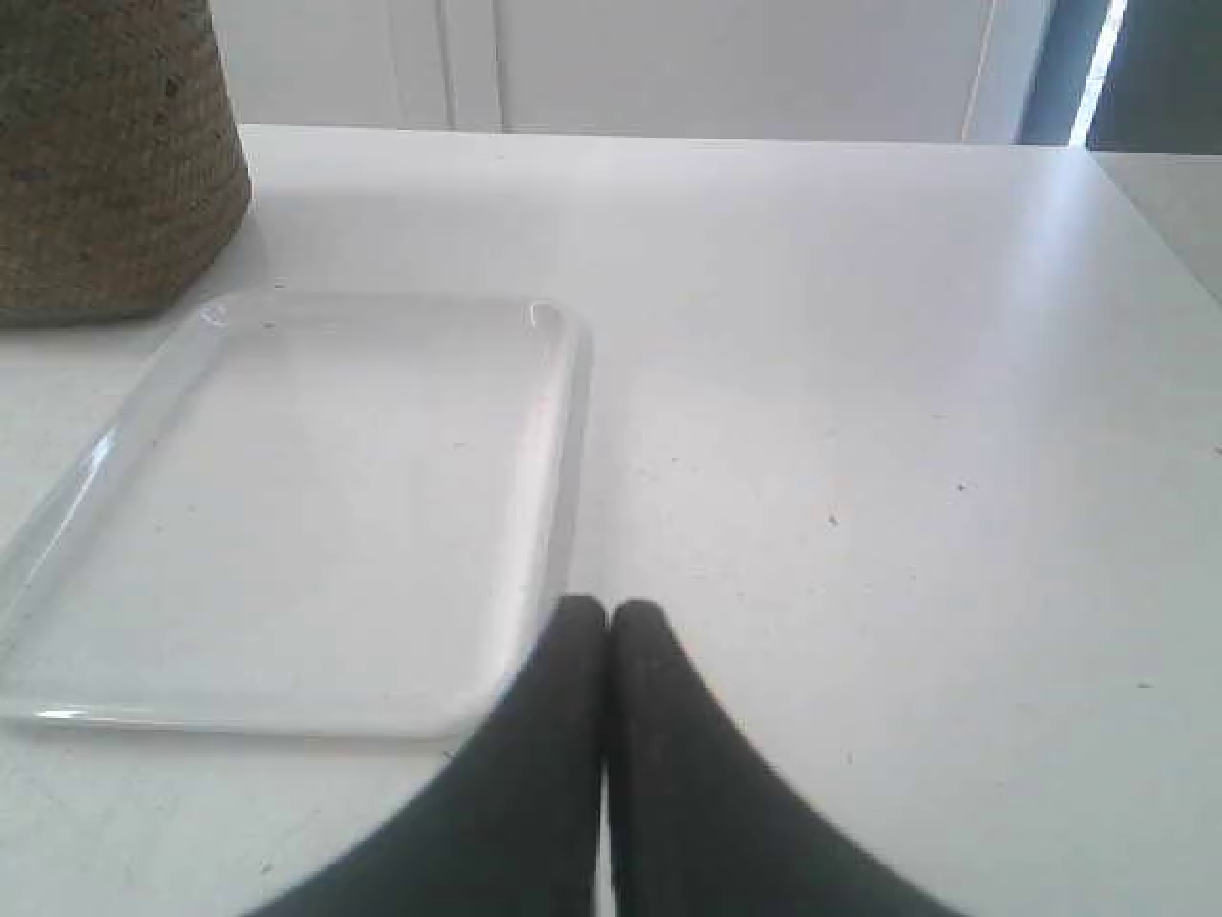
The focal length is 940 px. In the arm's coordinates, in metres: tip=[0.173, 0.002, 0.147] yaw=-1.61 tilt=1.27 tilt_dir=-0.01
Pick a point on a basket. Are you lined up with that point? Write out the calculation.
Basket: at (115, 172)
Going straight down, the gripper lands: below the picture
Error right in the picture ≈ -0.224 m
Error up in the picture ≈ 0.328 m
Picture right, in the arm's axes = (cos(yaw), sin(yaw)) = (cos(-1.61), sin(-1.61)) = (-0.039, -0.999)
Picture up, in the arm's axes = (-sin(yaw), cos(yaw)) = (0.999, -0.039)
Move = error right × picture right + error up × picture up = -0.224 × (-0.039, -0.999) + 0.328 × (0.999, -0.039) = (0.336, 0.211) m
New position = tip + move = (0.173, 0.002) + (0.336, 0.211) = (0.509, 0.213) m
Distance to move = √(0.336² + 0.211²) = 0.397 m
Lined up (within 0.02 m)? 0.397 ≥ 0.02, so no
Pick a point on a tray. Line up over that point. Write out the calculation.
Tray: at (289, 497)
Going straight down, the gripper lands: below the picture
Error right in the picture ≈ -0.133 m
Error up in the picture ≈ 0.197 m
Picture right, in the arm's axes = (cos(yaw), sin(yaw)) = (cos(-1.61), sin(-1.61)) = (-0.039, -0.999)
Picture up, in the arm's axes = (-sin(yaw), cos(yaw)) = (0.999, -0.039)
Move = error right × picture right + error up × picture up = -0.133 × (-0.039, -0.999) + 0.197 × (0.999, -0.039) = (0.202, 0.125) m
New position = tip + move = (0.173, 0.002) + (0.202, 0.125) = (0.375, 0.127) m
Distance to move = √(0.202² + 0.125²) = 0.238 m
Lined up before moving (within 0.02 m)? 0.238 ≥ 0.02, so no
